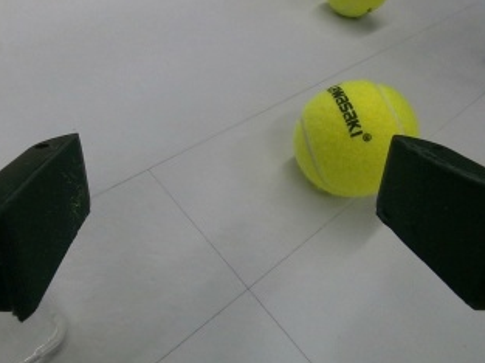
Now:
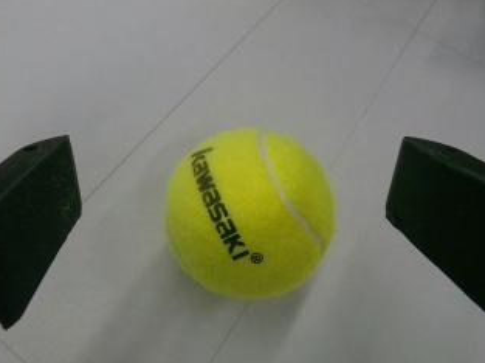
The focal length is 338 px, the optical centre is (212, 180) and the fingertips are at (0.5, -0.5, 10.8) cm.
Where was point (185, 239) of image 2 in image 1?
[317, 127]
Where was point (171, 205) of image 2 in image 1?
[310, 111]
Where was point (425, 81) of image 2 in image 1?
out of view
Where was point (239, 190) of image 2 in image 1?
[362, 96]
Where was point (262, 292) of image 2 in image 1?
[364, 172]
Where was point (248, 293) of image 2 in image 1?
[353, 173]
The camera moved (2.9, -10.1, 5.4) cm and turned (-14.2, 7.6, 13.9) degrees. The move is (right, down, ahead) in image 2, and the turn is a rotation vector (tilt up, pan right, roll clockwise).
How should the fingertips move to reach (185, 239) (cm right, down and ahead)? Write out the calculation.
Match in image 1: (317, 127)
Lens distortion: small
Corrected for the turn = (317, 127) rotated by (14.2, -7.6, -13.9) degrees = (249, 19)
Disparity in y = 19 - 239 = -220 px
Pixels from centre = 19 - 180 = -161 px
Depth = (focal length * move down - pixels from centre * move ahead) / disparity = (338 * (-10.1) - (-161) * 5.4) / (-220) = (-3413.8 - (-869.4)) / (-220) = -2544.4 / (-220) = 11.6 cm
Right of the camera = (x - centre x) * depth / focal length = (185 - 212) * 11.6 / 338 = -0.9 cm
Down from the camera = (y - centre y) * depth / focal length = (239 - 180) * 11.6 / 338 = 2.0 cm
Offset = (right, down, depth) - fingertips = (-0.9, 2.0, 11.6) - (0.5, -0.5, 10.8) = (-1.4, 2.5, 0.8) cm
Would the fingertips close on that exact spot? no
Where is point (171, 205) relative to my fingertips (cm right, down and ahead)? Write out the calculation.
Match in image 1: (310, 111)
Lens distortion: small
Corrected for the turn = (310, 111) rotated by (14.2, -7.6, -13.9) degrees = (239, 3)
Disparity in y = 3 - 205 = -202 px
Pixels from centre = 3 - 180 = -177 px
Depth = (focal length * move down - pixels from centre * move ahead) / disparity = (338 * (-10.1) - (-177) * 5.4) / (-202) = (-3413.8 - (-955.8)) / (-202) = -2458 / (-202) = 12.2 cm
Right of the camera = (x - centre x) * depth / focal length = (171 - 212) * 12.2 / 338 = -1.5 cm
Down from the camera = (y - centre y) * depth / focal length = (205 - 180) * 12.2 / 338 = 0.9 cm
Offset = (right, down, depth) - fingertips = (-1.5, 0.9, 12.2) - (0.5, -0.5, 10.8) = (-2.0, 1.4, 1.4) cm
Would the fingertips close on that exact spot? maybe
